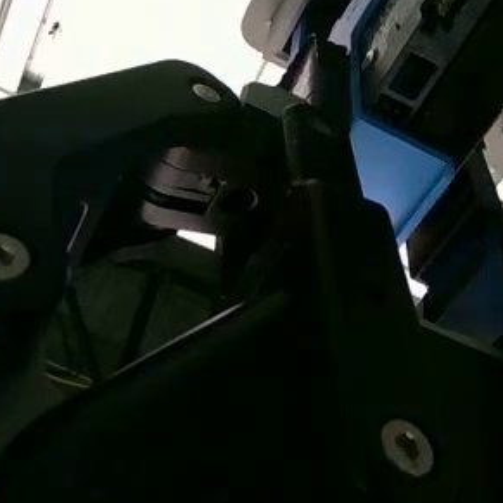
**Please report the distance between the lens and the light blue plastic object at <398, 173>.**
The range from the camera to the light blue plastic object at <398, 173> is 4.8 inches.

